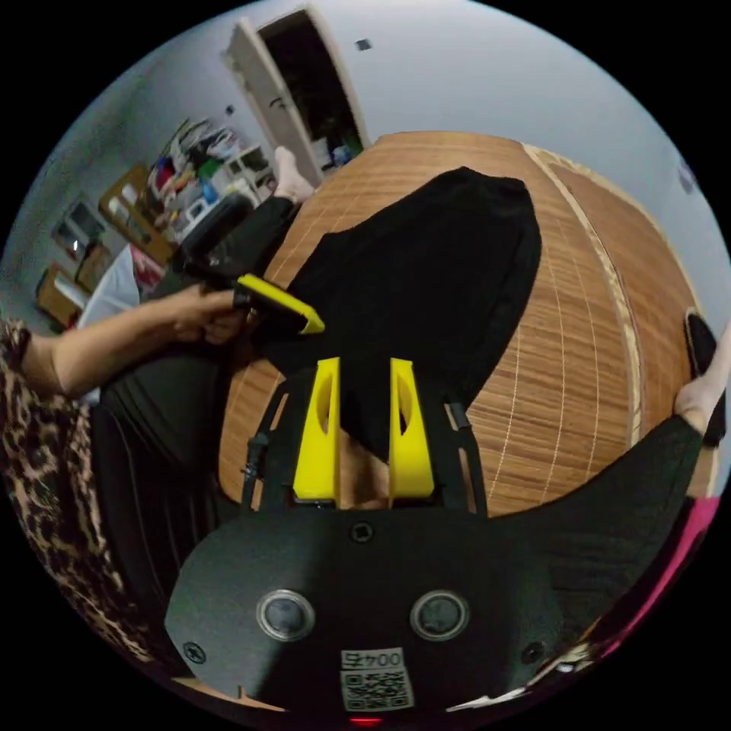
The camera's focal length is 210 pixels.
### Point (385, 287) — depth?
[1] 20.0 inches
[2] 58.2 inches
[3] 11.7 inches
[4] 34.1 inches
3

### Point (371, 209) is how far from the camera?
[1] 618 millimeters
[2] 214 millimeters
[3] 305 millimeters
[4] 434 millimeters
4

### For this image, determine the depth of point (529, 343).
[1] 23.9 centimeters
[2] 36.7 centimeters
1

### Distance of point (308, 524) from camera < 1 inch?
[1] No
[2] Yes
1

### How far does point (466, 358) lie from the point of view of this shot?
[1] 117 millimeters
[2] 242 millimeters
2

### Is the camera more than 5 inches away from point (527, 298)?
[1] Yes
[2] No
1

